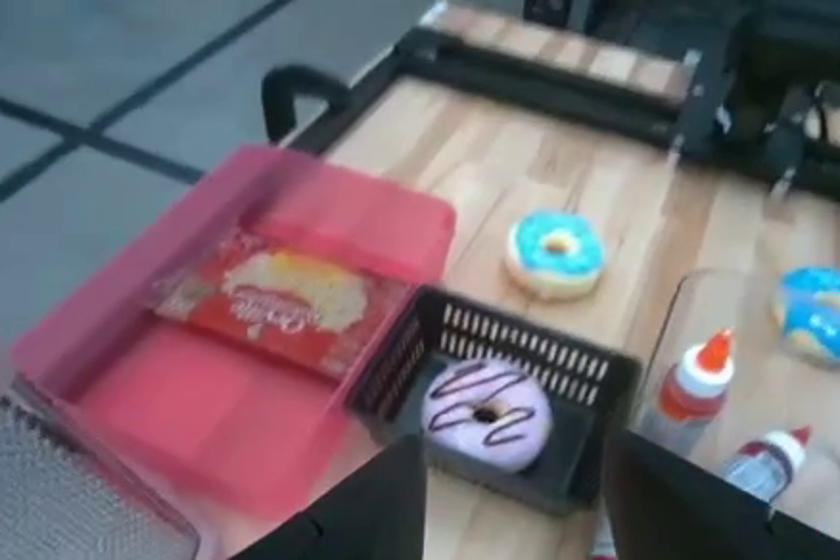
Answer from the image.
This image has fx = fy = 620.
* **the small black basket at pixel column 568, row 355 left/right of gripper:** right
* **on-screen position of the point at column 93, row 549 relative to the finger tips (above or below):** below
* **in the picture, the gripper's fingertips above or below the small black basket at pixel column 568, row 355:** below
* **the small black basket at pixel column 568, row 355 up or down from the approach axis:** down
